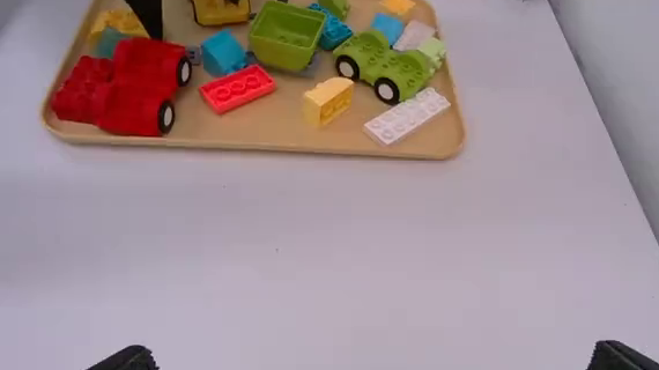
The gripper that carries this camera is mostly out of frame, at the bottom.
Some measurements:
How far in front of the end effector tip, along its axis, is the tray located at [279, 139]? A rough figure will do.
Roughly 0.33 metres.

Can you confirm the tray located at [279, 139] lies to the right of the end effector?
No.

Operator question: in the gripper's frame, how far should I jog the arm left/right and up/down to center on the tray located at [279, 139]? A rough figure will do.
Left by 0.09 metres; down by 0.06 metres.

